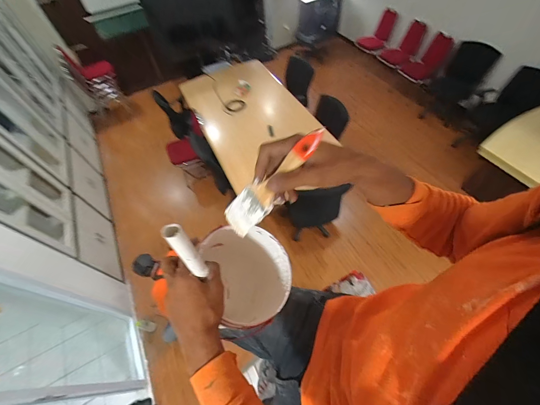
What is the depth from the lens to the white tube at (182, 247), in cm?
31.9
